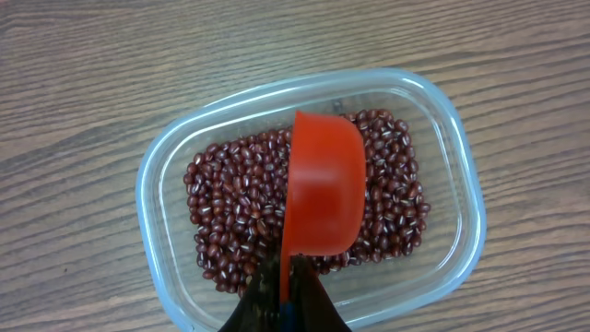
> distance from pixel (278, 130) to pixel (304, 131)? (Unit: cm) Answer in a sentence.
distance from pixel (278, 130) to pixel (304, 131) is roughly 5.9 cm
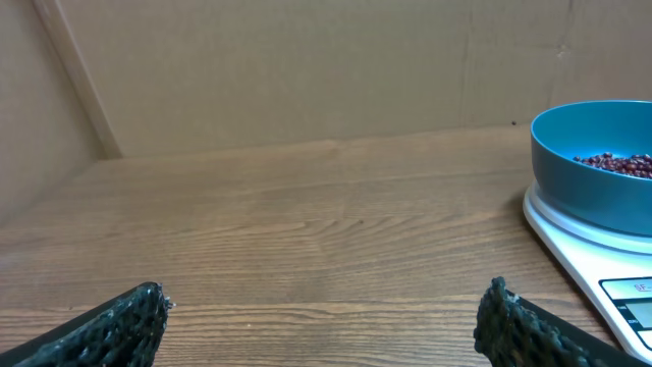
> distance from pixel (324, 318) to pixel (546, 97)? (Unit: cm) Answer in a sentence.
distance from pixel (324, 318) to pixel (546, 97) is roughly 53.4 cm
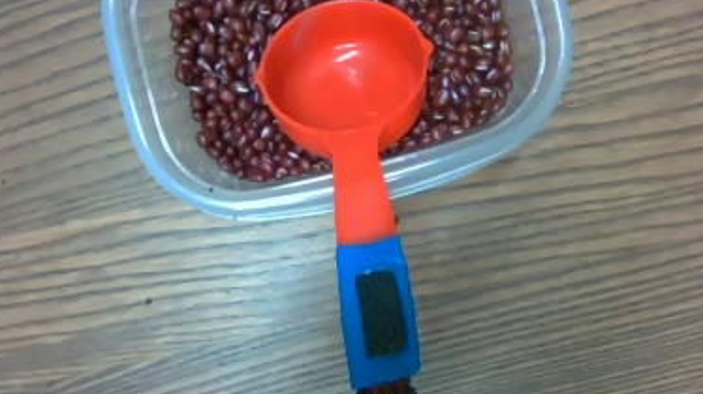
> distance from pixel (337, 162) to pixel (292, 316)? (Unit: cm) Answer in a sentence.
distance from pixel (337, 162) to pixel (292, 316) is roughly 10.5 cm
